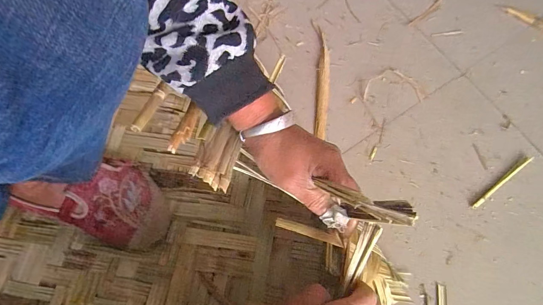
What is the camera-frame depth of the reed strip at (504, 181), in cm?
44.5
